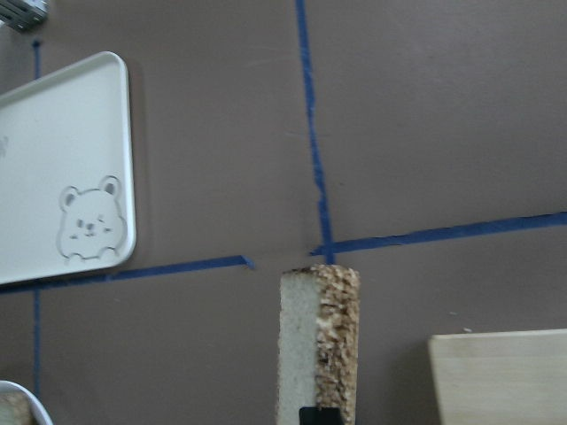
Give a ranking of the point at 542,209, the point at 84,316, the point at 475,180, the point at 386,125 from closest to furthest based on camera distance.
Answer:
the point at 542,209 < the point at 475,180 < the point at 386,125 < the point at 84,316

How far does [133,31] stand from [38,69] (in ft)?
0.582

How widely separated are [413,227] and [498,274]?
74 millimetres

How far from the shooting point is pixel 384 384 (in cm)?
34.1

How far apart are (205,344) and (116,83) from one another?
34.1 cm

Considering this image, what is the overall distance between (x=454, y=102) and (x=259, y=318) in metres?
0.265

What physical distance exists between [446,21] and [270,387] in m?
0.369

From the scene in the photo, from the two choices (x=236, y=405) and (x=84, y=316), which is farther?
(x=84, y=316)

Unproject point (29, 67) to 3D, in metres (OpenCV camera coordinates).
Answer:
(-0.373, -0.210, 0.597)

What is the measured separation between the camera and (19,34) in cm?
61.8

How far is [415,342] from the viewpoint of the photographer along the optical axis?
33.7cm

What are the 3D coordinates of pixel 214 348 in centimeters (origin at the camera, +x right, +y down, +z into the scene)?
(-7.0, 13.8, 41.1)

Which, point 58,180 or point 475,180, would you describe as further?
point 58,180

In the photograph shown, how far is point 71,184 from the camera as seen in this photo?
1.724 ft

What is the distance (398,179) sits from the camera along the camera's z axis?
362 mm

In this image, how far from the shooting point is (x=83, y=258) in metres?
0.498

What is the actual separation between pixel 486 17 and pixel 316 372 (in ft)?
1.130

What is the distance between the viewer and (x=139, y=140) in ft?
1.607

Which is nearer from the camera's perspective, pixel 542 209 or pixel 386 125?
pixel 542 209

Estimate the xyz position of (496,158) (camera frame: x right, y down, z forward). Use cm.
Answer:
(17.2, -4.3, 33.3)

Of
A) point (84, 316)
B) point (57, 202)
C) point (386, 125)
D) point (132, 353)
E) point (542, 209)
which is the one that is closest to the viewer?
point (542, 209)

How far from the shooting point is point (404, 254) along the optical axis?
0.351 metres

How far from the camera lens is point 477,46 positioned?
0.351m
